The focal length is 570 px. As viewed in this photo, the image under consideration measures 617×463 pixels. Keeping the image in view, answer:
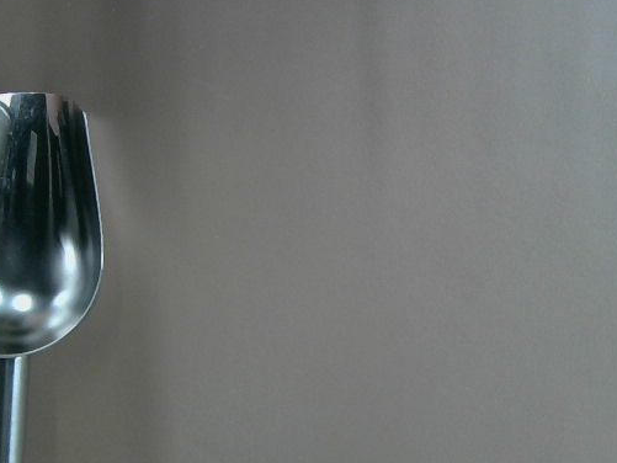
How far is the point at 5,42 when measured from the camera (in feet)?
1.071

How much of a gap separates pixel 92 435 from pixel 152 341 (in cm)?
7.1

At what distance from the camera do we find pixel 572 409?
15.53 inches

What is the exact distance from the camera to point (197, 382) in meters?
0.361

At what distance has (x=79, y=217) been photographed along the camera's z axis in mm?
324

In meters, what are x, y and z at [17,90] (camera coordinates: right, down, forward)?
(-0.174, -0.084, 0.330)

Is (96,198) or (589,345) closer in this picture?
(96,198)

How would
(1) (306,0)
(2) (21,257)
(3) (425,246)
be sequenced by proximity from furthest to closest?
(3) (425,246) → (1) (306,0) → (2) (21,257)

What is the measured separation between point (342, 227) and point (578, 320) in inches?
6.71

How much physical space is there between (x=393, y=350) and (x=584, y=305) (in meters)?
0.131

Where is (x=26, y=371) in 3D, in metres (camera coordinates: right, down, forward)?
(-0.158, 0.079, 0.315)

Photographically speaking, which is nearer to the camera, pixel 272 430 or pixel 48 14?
pixel 48 14

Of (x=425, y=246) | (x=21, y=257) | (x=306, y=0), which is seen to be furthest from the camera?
(x=425, y=246)

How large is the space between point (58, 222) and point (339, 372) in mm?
196

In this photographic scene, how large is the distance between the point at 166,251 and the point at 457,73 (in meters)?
0.214

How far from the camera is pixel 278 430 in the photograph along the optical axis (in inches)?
14.61

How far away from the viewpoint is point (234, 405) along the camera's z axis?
366mm

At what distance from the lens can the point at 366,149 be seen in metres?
0.359

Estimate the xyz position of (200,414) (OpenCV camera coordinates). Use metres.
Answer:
(-0.069, 0.117, 0.364)

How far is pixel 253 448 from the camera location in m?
0.370

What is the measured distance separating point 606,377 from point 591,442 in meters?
0.046

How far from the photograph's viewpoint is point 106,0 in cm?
33.1

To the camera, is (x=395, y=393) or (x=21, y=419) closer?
(x=21, y=419)
